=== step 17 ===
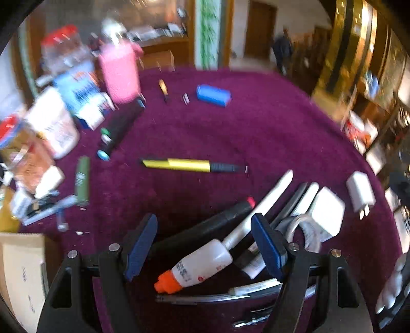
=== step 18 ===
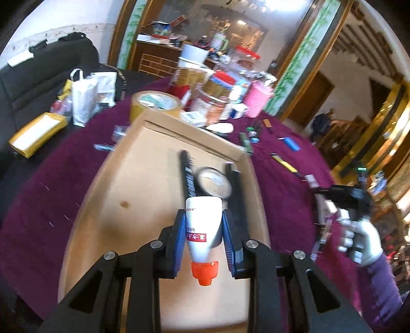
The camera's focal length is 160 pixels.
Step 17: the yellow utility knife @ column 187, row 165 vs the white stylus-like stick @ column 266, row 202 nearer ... The white stylus-like stick.
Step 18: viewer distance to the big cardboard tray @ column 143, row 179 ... 0.197 metres.
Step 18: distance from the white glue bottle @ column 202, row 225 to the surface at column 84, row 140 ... 0.242 metres.
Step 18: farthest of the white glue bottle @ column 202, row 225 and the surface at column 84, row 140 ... The surface at column 84, row 140.
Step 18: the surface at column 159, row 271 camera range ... 0.061 metres.
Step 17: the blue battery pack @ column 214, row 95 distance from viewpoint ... 0.299 metres.
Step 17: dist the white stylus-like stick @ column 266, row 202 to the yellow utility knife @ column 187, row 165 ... 0.102 metres.
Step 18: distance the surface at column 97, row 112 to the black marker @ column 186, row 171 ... 0.823 metres.
